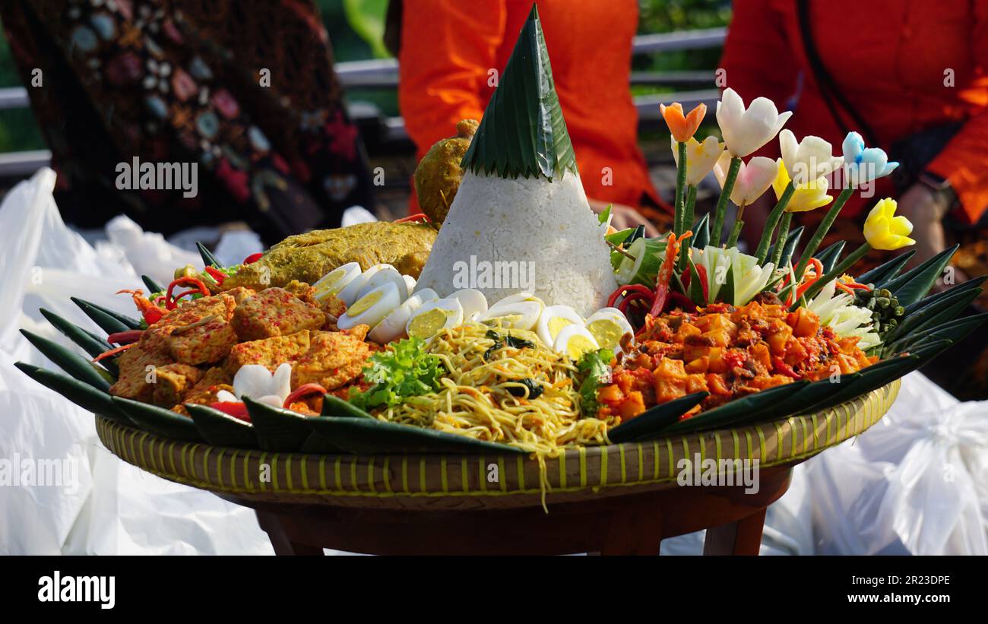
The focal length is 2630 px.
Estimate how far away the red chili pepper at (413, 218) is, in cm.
233.8
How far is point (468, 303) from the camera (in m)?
2.11
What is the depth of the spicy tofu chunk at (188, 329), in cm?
209.1
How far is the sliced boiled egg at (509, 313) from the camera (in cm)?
209.6
